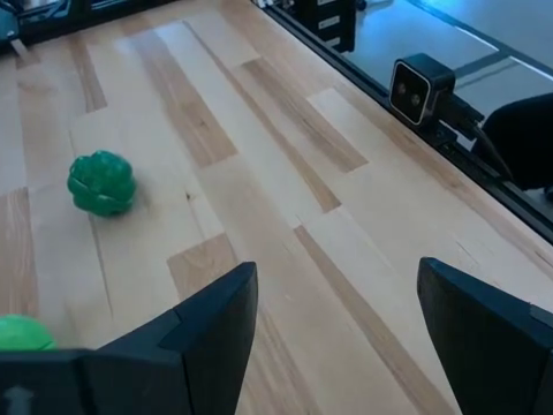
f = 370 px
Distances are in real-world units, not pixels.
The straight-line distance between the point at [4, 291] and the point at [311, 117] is 28.6 cm.
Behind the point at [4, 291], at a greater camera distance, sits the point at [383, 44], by 185.8 cm.
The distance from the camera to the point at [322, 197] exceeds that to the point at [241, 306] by 21.0 cm.
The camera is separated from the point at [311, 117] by 36.2 cm.
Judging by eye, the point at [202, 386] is 6.5 cm from the camera.
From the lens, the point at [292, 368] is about 21.7 cm away.
